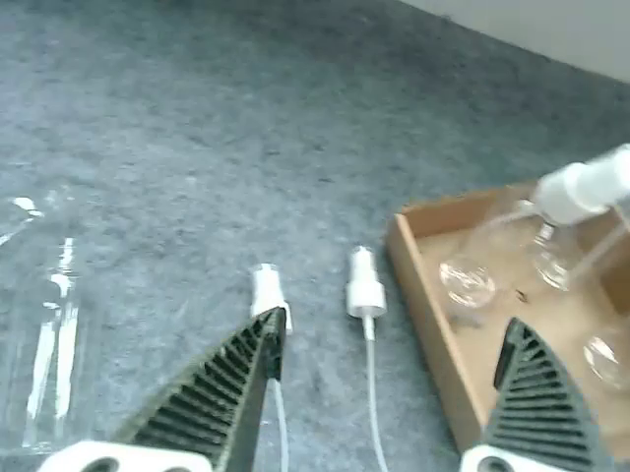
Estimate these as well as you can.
shallower of the spot at pixel 257,54 and the cardboard box at 425,285 ... The cardboard box at 425,285.
distance from the cardboard box at 425,285 to the spot at pixel 67,340 ... 21 cm.
the spot at pixel 336,296 depth ... 29 cm.
the spot at pixel 82,308 distance from viewpoint ... 26 cm.
the spot at pixel 553,305 depth ... 30 cm.
dist the spot at pixel 592,276 to the spot at pixel 336,296 ... 18 cm.
deeper of the spot at pixel 592,276 and the spot at pixel 334,396 ... The spot at pixel 592,276.
the spot at pixel 67,340 z-depth ... 25 cm.
